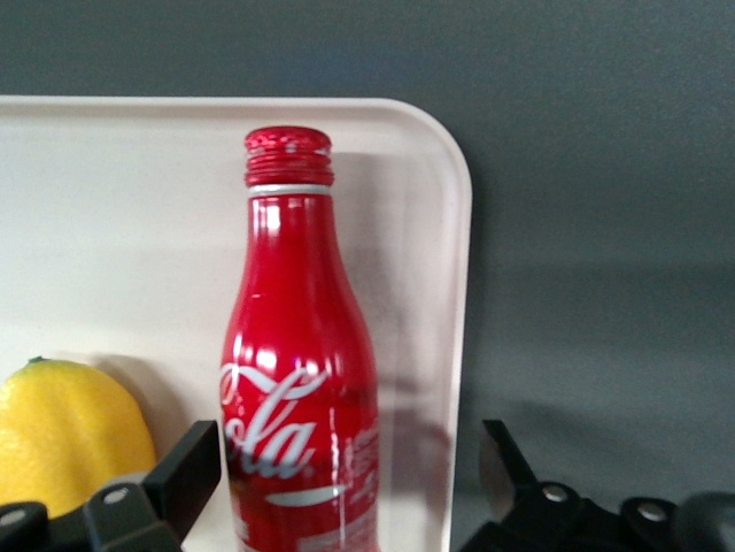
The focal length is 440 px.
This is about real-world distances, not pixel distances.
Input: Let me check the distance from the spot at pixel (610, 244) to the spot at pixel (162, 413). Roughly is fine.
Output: 20 centimetres.
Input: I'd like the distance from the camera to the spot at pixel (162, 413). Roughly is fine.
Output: 19 centimetres.
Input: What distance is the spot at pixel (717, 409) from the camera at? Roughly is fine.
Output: 17 centimetres.
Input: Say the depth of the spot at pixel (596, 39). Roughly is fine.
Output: 16 centimetres.
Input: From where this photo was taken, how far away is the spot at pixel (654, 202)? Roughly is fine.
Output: 17 centimetres.
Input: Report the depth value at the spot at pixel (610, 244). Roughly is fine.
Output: 17 centimetres.
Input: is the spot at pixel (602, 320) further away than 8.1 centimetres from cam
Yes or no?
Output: Yes.
